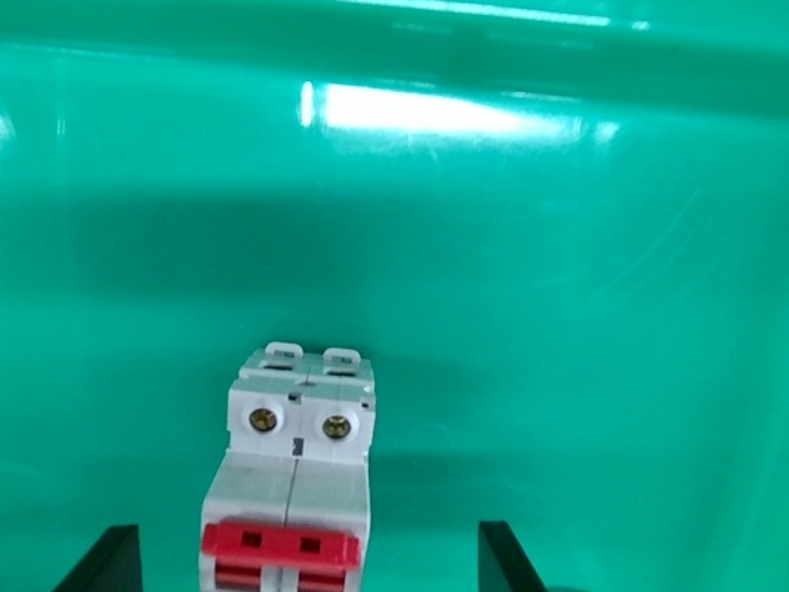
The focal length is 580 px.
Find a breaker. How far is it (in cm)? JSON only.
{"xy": [286, 508], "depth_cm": 12.1}
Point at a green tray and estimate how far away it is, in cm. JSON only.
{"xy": [526, 185], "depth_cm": 16.3}
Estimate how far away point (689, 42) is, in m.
0.142
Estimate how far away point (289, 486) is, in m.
0.128
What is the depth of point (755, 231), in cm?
16.5
